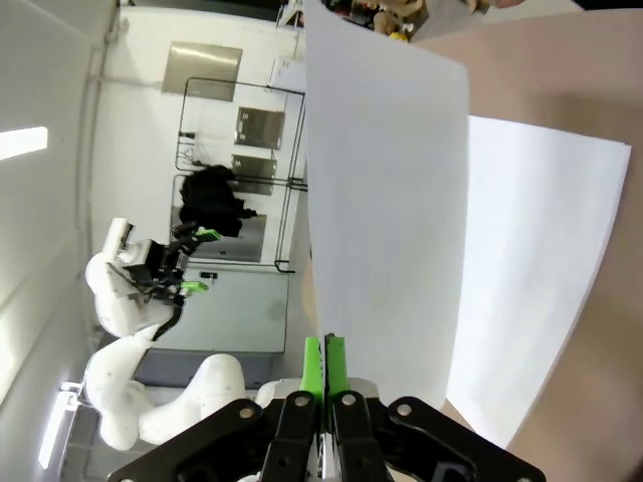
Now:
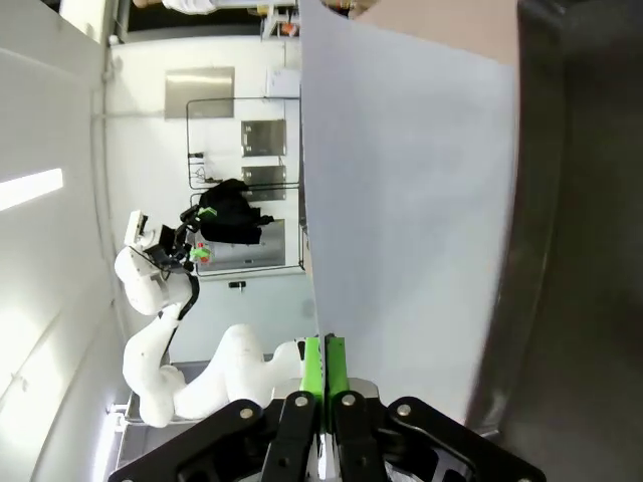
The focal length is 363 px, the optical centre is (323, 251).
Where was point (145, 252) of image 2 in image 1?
[125, 269]
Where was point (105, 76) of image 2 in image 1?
[109, 37]
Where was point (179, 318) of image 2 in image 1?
[153, 339]
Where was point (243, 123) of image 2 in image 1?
[241, 109]
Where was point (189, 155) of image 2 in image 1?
[180, 133]
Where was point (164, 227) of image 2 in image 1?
[152, 243]
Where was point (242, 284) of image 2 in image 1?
[213, 276]
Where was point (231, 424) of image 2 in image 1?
on the gripper
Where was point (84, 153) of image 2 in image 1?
[73, 114]
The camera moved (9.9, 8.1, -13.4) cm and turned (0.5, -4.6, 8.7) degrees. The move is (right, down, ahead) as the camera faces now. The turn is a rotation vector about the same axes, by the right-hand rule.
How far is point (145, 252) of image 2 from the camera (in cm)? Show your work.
Same point in image 1: (125, 269)
Lens distortion: too large to triangulate
Depth ≈ 71.7 cm
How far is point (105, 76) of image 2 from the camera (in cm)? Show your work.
Same point in image 1: (109, 37)
Lens distortion: too large to triangulate
Depth ≈ 354.4 cm
